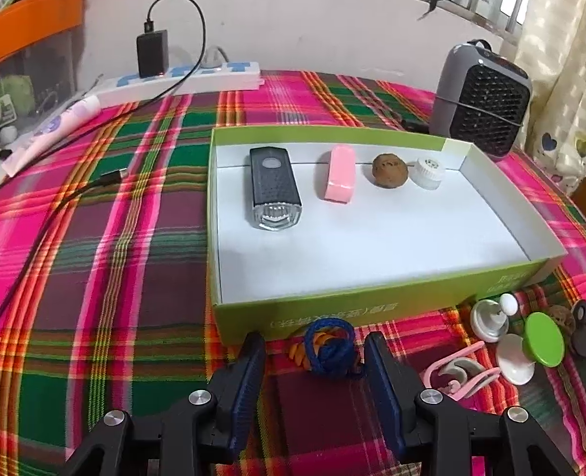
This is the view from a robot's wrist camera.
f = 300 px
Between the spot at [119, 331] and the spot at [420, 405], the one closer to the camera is the spot at [420, 405].
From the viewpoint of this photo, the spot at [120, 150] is 237 mm away.
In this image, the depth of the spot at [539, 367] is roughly 122 mm.
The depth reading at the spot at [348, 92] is 400 mm.
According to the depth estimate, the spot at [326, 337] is 123 mm from the camera.
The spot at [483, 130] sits 263 mm from the camera.
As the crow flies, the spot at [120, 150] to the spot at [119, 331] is 187 mm.
